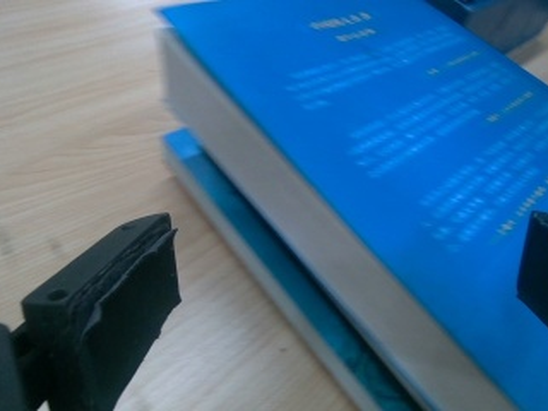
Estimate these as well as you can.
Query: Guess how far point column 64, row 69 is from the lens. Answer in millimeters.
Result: 300mm
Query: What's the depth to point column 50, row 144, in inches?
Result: 10.2in
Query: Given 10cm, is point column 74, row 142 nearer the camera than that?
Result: No
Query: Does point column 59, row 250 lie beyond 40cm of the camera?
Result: No
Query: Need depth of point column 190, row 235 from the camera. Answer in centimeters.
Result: 23.1cm
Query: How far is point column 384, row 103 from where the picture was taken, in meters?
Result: 0.155m
